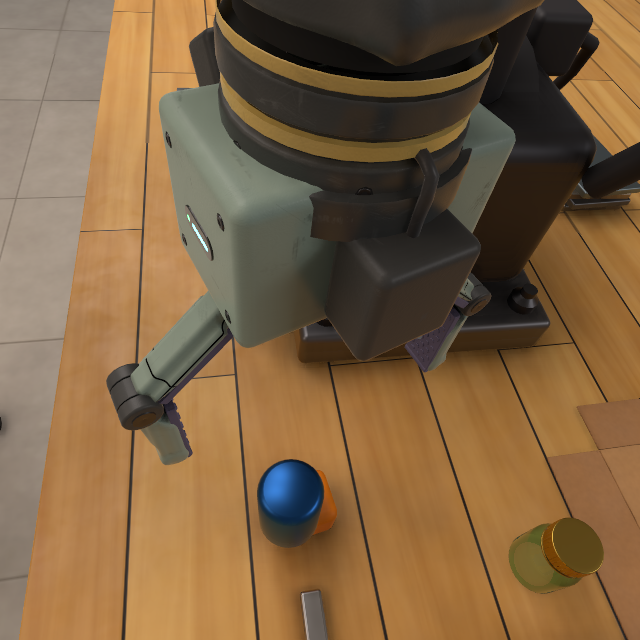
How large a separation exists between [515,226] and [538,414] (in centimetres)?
20.3

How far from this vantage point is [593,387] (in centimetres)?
55.8

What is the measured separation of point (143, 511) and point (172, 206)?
15.38 inches

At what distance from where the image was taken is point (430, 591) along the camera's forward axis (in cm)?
41.7

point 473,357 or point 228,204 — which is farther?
point 473,357

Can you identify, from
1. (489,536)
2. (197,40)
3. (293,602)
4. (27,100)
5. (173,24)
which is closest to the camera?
(197,40)

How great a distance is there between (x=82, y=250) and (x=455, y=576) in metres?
0.53

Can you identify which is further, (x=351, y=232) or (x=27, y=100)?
(x=27, y=100)

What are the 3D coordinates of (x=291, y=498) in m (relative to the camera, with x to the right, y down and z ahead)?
(-0.020, 0.124, 0.344)

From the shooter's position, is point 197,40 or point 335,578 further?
point 335,578

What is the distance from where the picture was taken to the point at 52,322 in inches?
55.62

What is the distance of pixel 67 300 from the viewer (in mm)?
1462

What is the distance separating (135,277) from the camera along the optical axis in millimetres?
580

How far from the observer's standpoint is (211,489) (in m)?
0.45

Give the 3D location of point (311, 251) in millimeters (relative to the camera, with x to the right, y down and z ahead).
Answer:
(-2, -17, 124)

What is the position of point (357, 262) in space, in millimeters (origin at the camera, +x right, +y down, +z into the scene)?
(9, -14, 118)

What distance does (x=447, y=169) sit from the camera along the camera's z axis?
120 mm

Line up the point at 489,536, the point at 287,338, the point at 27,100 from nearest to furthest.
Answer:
the point at 489,536, the point at 287,338, the point at 27,100

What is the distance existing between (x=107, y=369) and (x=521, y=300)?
441mm

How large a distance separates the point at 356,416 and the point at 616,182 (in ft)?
1.03

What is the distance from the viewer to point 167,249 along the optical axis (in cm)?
61.1

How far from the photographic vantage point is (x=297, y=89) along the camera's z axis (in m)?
0.10

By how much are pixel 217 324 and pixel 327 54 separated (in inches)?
3.66
